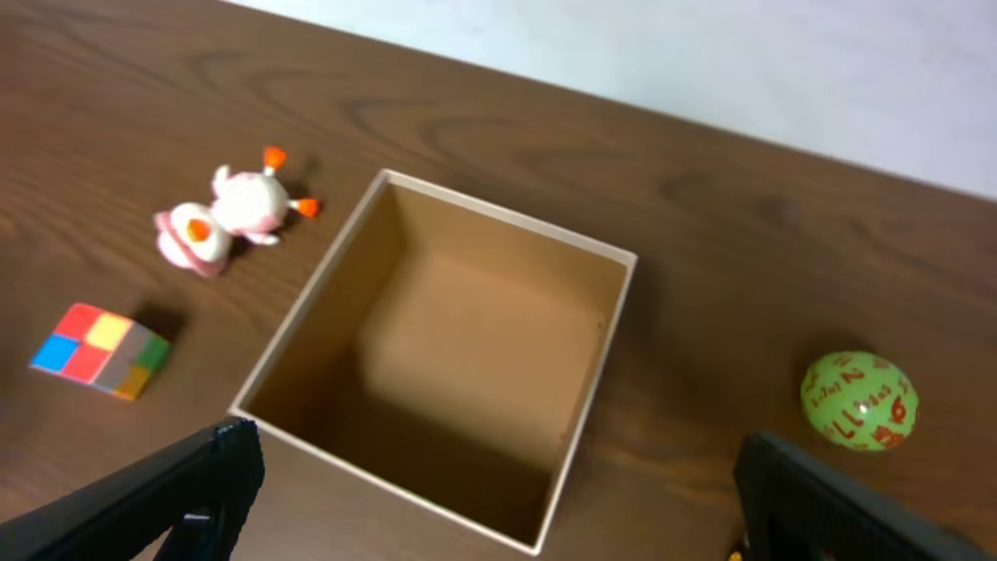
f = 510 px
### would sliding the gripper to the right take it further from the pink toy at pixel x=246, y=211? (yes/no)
Yes

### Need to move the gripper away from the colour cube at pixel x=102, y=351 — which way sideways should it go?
right

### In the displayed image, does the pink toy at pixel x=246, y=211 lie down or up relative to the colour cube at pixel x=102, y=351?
up

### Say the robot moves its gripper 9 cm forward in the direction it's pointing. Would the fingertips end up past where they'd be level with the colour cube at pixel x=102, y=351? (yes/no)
No

